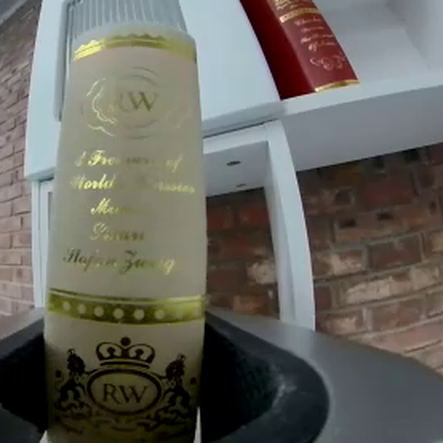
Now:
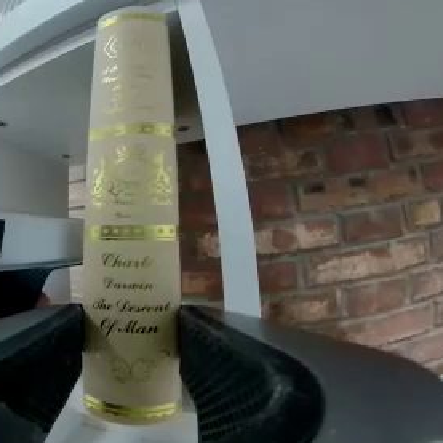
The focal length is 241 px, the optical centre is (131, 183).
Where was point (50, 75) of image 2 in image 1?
hidden
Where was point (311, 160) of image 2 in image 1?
[345, 198]
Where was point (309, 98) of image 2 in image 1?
[347, 156]
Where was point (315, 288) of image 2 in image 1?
[346, 308]
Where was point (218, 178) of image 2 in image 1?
[296, 280]
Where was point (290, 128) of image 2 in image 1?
[328, 171]
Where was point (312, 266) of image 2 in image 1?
[343, 289]
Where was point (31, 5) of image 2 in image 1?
hidden
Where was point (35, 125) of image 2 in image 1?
hidden
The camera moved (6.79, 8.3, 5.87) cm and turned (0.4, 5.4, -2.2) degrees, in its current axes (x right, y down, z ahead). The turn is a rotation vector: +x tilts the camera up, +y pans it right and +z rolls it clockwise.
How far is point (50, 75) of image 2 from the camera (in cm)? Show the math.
Same point in image 1: hidden, so can't triangulate
Depth by eye: about 19.6 cm
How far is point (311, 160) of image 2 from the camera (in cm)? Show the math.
Same point in image 1: (345, 198)
Lens distortion: too large to triangulate
Depth by eye: about 34.3 cm
